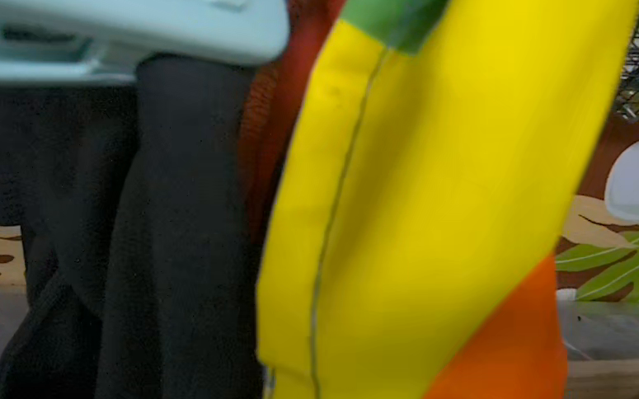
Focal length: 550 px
distance from camera to point column 180, row 110 (inches): 2.9
depth reading for point column 152, row 147 (inches): 3.1
d(point column 629, row 162, point column 242, row 24) (inches): 23.1
depth reading for point column 321, row 147 (inches): 2.8
range to point column 552, row 157 (inches): 2.9
farther one between point column 629, row 162 and point column 528, row 128: point column 629, row 162
range to point column 242, row 24 (inches): 3.0
